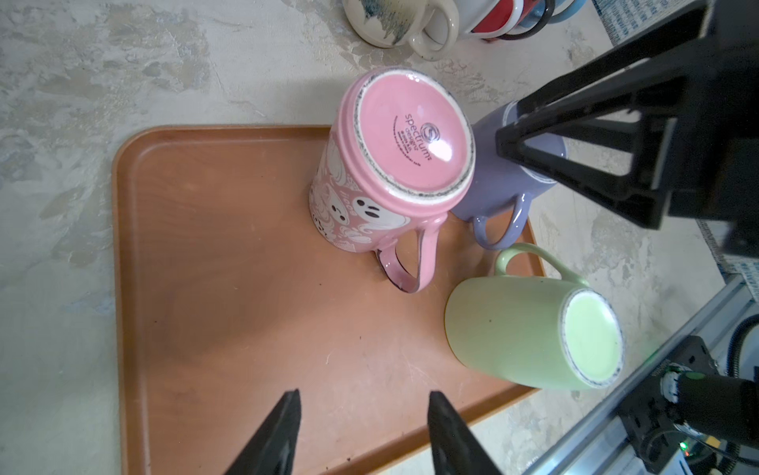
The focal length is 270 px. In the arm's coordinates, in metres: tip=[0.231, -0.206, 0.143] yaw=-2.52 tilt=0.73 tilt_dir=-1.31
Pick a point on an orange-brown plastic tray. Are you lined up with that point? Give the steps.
Orange-brown plastic tray: at (229, 288)
Going straight down, the gripper lands at: (312, 330)
Offset right in the picture ~ -0.064 m
Offset up in the picture ~ 0.031 m
Picture right, in the arm's axes = (cos(yaw), sin(yaw)) = (cos(-2.52), sin(-2.52)) = (-0.813, -0.582)
Picture up, in the arm's axes = (-sin(yaw), cos(yaw)) = (0.582, -0.813)
Move = offset right * picture right + offset up * picture up = -0.064 * (-0.813, -0.582) + 0.031 * (0.582, -0.813) = (0.070, 0.012) m
Goal = tip + move = (0.231, -0.206) + (0.070, 0.012) = (0.301, -0.194) m
Distance to move = sqrt(0.070**2 + 0.012**2) = 0.071 m
Lined up (within 0.02 m)? 0.071 >= 0.02, so no
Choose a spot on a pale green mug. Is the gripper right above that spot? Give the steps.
Pale green mug: at (513, 329)
Going straight down, the gripper lands at: (312, 330)
Offset right in the picture ~ 0.131 m
Offset up in the picture ~ 0.003 m
Picture right, in the arm's axes = (cos(yaw), sin(yaw)) = (cos(-2.52), sin(-2.52)) = (-0.813, -0.582)
Picture up, in the arm's axes = (-sin(yaw), cos(yaw)) = (0.582, -0.813)
Move = offset right * picture right + offset up * picture up = 0.131 * (-0.813, -0.582) + 0.003 * (0.582, -0.813) = (-0.105, -0.079) m
Goal = tip + move = (0.231, -0.206) + (-0.105, -0.079) = (0.126, -0.285) m
Distance to move = sqrt((-0.105)**2 + (-0.079)**2) = 0.131 m
Lined up (within 0.02 m)? 0.131 >= 0.02, so no
